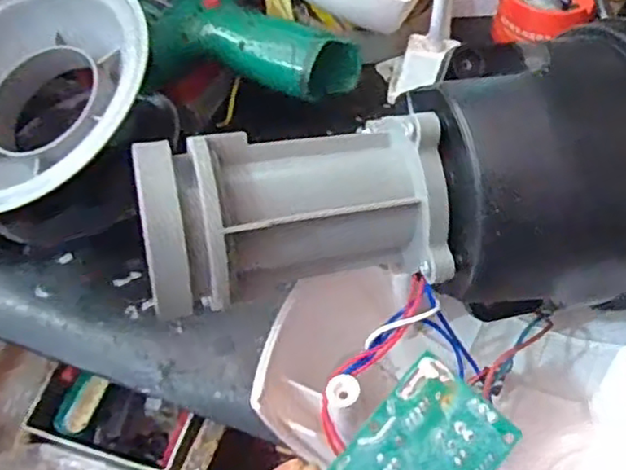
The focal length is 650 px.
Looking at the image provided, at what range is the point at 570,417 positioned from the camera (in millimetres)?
327

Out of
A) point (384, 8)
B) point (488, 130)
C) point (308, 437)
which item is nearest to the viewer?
point (488, 130)

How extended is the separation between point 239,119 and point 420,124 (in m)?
0.238

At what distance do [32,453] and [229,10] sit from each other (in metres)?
0.322

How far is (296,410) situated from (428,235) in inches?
4.18

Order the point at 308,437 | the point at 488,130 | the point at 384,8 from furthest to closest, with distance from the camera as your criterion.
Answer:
1. the point at 384,8
2. the point at 308,437
3. the point at 488,130

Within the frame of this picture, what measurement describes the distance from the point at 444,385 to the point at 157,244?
4.61 inches

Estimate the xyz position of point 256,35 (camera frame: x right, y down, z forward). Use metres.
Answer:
(-0.034, -0.132, 0.435)

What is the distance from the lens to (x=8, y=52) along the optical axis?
42.8cm

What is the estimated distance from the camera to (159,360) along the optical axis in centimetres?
40.6

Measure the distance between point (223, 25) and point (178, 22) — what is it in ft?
0.091

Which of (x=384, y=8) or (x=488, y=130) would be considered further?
(x=384, y=8)

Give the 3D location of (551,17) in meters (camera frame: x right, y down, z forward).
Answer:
(0.191, -0.174, 0.484)

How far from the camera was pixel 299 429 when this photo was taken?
29.9 centimetres

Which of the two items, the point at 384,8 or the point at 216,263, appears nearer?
the point at 216,263

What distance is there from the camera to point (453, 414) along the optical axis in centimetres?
24.9

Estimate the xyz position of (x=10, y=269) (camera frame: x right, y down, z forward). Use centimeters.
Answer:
(-18.0, 1.9, 45.1)

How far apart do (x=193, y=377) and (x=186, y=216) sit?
0.181 metres

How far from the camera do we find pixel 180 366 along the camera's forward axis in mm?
401

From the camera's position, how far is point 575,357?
1.127 feet

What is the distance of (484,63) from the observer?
28.1cm

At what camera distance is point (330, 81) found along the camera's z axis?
17.30 inches

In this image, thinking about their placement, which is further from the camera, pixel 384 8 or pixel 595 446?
pixel 384 8
